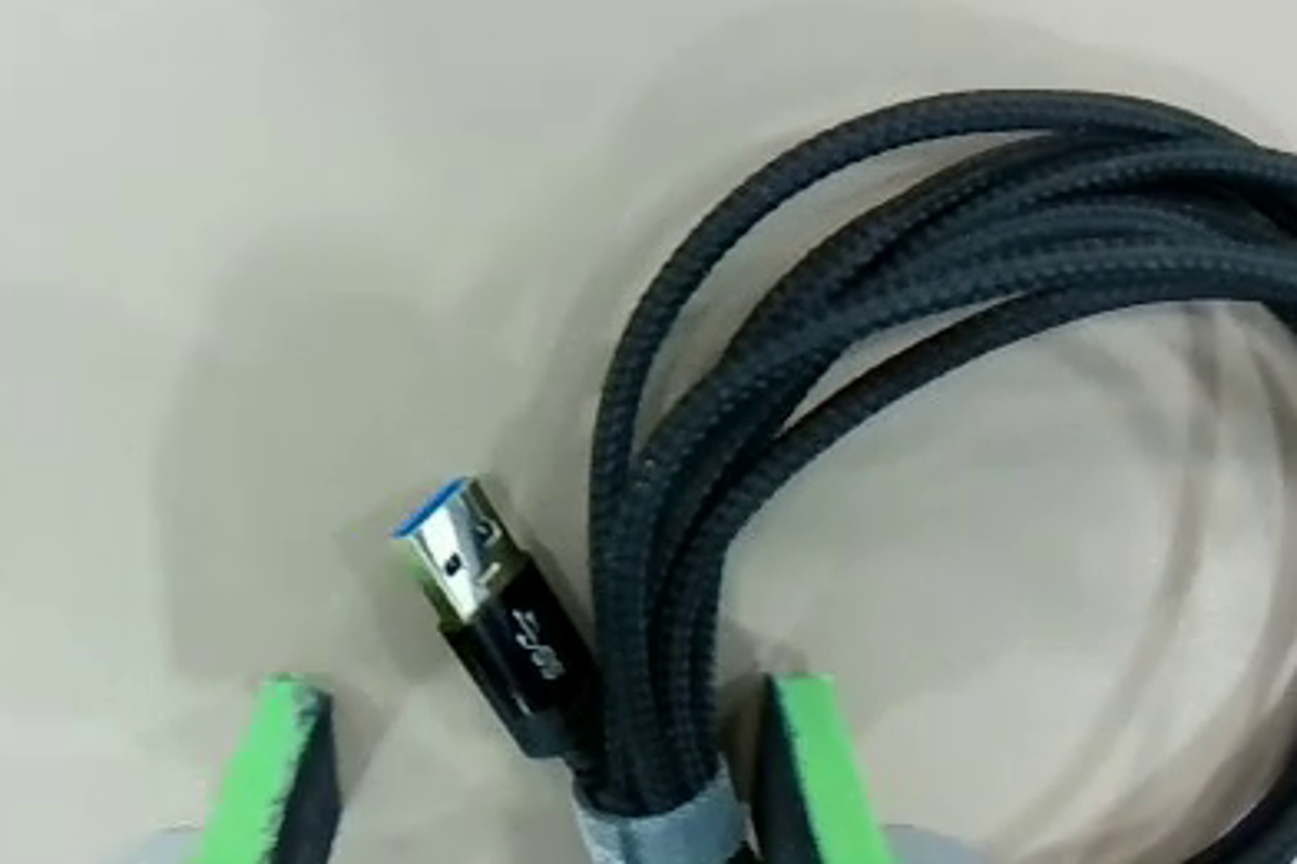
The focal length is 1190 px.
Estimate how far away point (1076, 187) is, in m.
0.119
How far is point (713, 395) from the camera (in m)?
0.122
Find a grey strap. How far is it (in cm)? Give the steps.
Pixel: (640, 849)
Endpoints: (586, 848), (742, 819)
Size in pixels = √((742 - 586)² + (848 - 819)²) = 159 px
True size ≈ 1.9 cm
Distance = focal length · true size / size in pixels = 1190 · 1.9 / 159 = 14.2 cm
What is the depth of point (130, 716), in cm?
15.1
